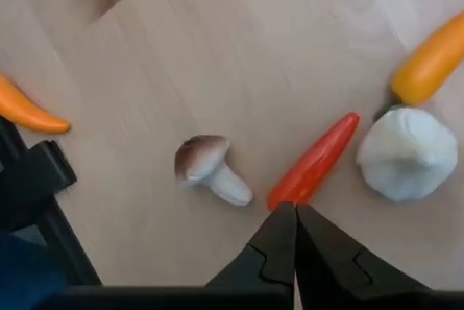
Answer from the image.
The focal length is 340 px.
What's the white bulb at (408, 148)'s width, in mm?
Close to 32 millimetres.
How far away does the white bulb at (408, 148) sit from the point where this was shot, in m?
Depth: 0.117 metres.
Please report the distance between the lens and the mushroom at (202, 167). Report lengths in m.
0.135 metres or so.
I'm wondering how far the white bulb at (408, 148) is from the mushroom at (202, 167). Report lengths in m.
Somewhere around 0.076 metres.
